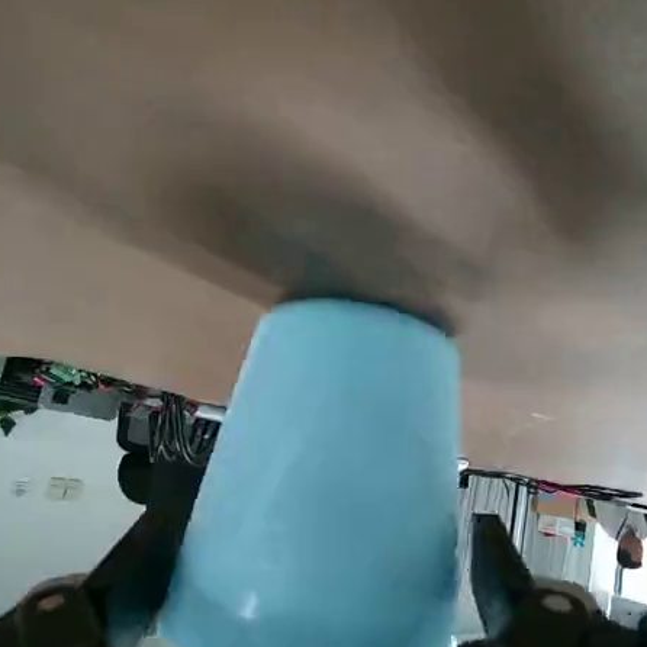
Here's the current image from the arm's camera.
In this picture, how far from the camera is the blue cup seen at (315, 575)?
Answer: 4.2 in or so.
